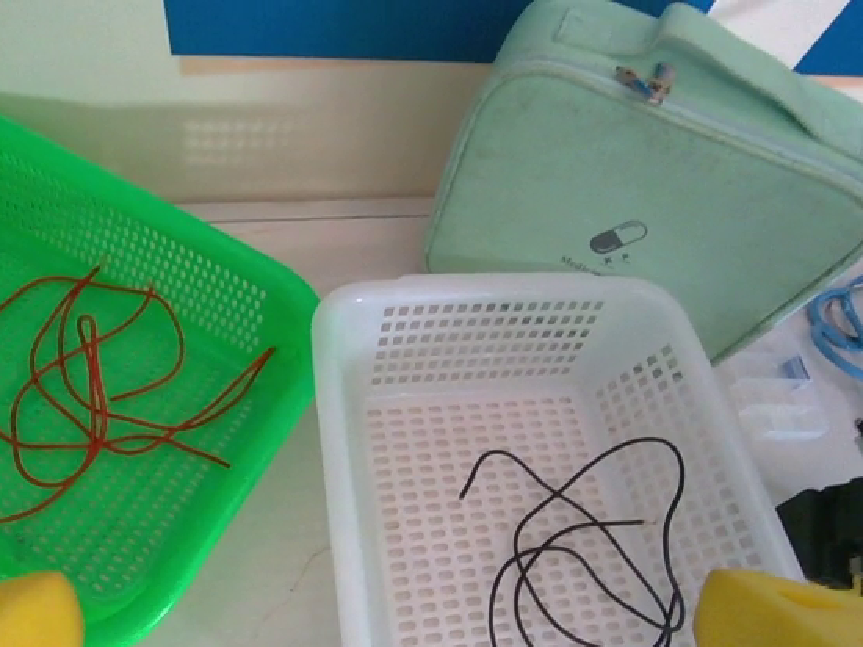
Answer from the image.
**Question:** What is the remaining forward travel for the fingers to reach the white basket at (442, 368)? Answer in inches.
**Answer:** Depth-wise, along the approach, the white basket at (442, 368) lies in front of the fingers by 13.8 inches.

**Question:** Could you work out how far sideways the hand must move to line up with the white basket at (442, 368)? Answer in inches.
**Answer:** The lateral shift required before the jaws line up with the white basket at (442, 368) is 1.8 inches right.

